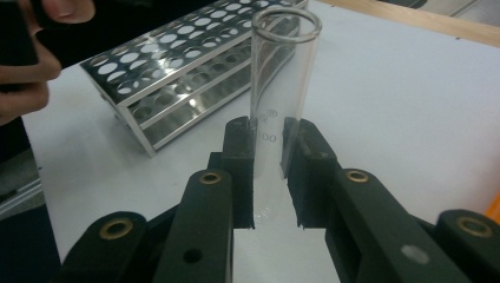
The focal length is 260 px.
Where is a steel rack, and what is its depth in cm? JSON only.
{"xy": [177, 71], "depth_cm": 23.2}
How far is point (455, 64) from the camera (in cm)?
29.9
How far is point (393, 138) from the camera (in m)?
0.241
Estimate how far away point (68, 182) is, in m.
0.255
